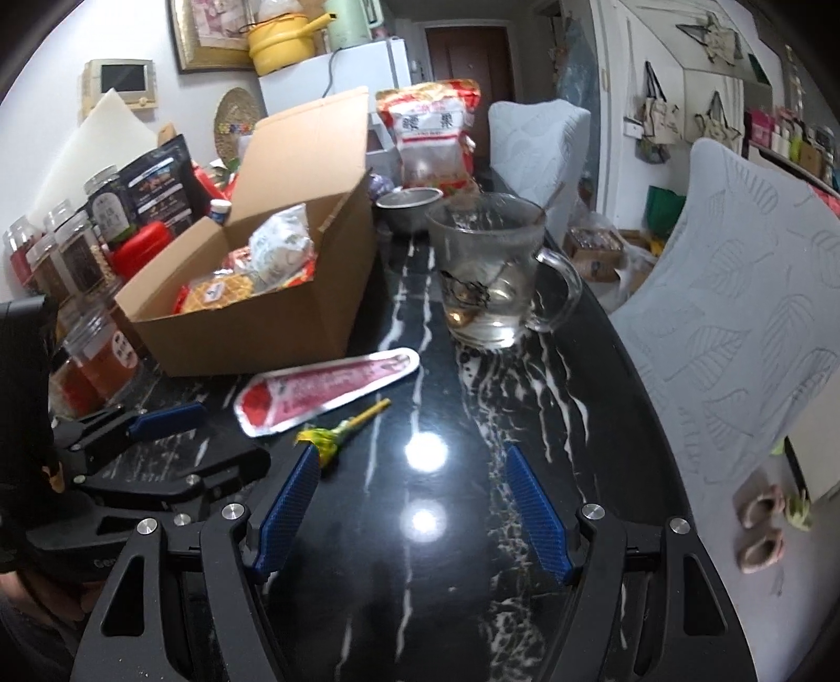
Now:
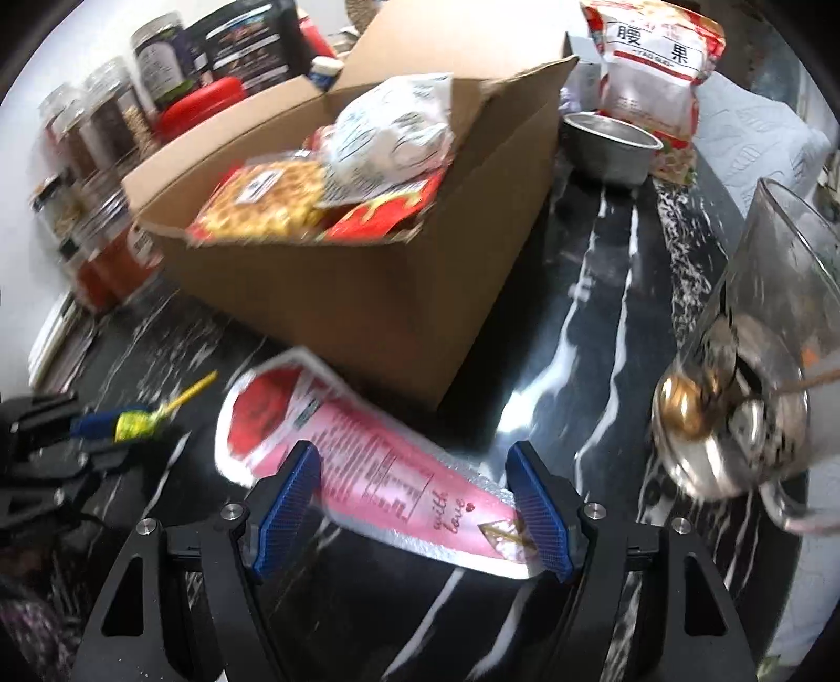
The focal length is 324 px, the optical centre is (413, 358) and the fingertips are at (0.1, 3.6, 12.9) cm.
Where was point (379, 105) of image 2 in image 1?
[273, 234]
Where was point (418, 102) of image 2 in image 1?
[291, 226]
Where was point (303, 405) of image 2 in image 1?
[275, 389]
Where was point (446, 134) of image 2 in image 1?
[309, 241]
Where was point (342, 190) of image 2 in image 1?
[264, 284]
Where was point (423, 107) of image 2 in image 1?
[295, 229]
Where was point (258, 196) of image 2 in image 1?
[217, 297]
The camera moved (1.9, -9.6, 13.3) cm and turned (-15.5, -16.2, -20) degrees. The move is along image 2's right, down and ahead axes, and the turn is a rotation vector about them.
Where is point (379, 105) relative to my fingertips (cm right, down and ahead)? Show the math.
Same point in image 1: (273, 234)
Lens distortion: too large to triangulate
Depth ≈ 13.6 cm
Right of the camera ≈ -1.9 cm
Down from the camera ≈ -13.7 cm
From the fingertips = (right, down, depth) - fingertips = (-1.9, -13.7, 13.6) - (0.1, 3.6, 12.9) = (-2.0, -17.3, 0.7) cm
Would the fingertips close on that exact spot? no
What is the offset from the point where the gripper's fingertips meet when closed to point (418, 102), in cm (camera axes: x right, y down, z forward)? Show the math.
Same point in image 1: (291, 226)
Lens distortion: too large to triangulate
Depth ≈ 13.3 cm
Right of the camera ≈ 0.3 cm
Down from the camera ≈ -13.7 cm
From the fingertips = (right, down, depth) - fingertips = (0.3, -13.7, 13.3) - (0.1, 3.6, 12.9) = (0.2, -17.3, 0.4) cm
Would the fingertips close on that exact spot? no
